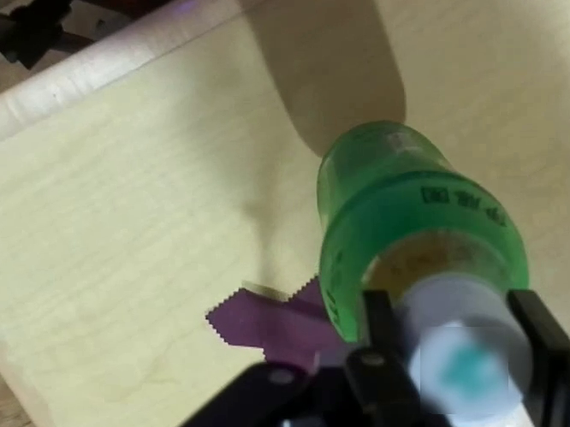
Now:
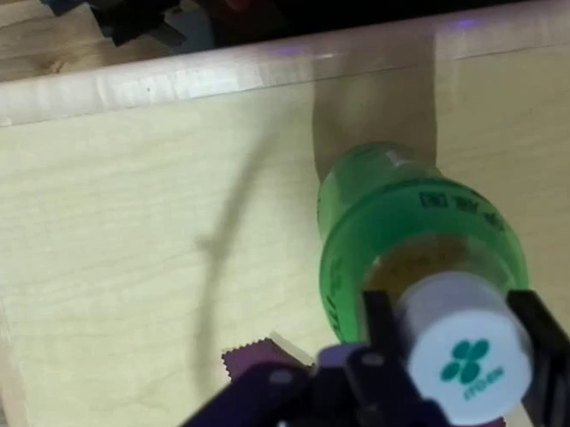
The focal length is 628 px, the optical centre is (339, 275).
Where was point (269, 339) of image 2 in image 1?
[242, 288]
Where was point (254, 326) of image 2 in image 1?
[225, 280]
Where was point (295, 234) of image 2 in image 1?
[233, 185]
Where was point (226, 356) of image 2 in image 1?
[209, 316]
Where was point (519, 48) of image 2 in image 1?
out of view
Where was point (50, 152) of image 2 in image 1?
out of view
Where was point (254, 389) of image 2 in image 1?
on the gripper
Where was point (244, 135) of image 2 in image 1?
[154, 108]
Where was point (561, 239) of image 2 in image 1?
[477, 109]
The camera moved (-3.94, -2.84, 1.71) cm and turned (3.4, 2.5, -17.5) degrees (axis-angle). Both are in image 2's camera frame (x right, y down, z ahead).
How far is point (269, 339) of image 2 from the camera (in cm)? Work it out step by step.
Match in image 1: (242, 288)
Lens distortion: small
With the camera's turn undone = (242, 288) rotated by (-3.4, -2.5, 17.5) degrees = (209, 291)
Disparity in x = 209 − 269 = -60 px
Pixels from centre = 209 − 339 = -130 px
Depth = (focal length × move right − pixels from centre × move ahead) / disparity = (628 × (-3.94) − (-130) × 1.71) / (-60) = (-2474.32 − (-222.3)) / (-60) = -2252.02 / (-60) = 37.5 cm
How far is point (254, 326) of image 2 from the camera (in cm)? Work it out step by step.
Match in image 1: (225, 280)
Lens distortion: small
With the camera's turn undone = (225, 280) rotated by (-3.4, -2.5, 17.5) degrees = (195, 278)
Disparity in x = 195 − 254 = -59 px
Pixels from centre = 195 − 339 = -144 px
Depth = (focal length × move right − pixels from centre × move ahead) / disparity = (628 × (-3.94) − (-144) × 1.71) / (-59) = (-2474.32 − (-246.24)) / (-59) = -2228.08 / (-59) = 37.8 cm
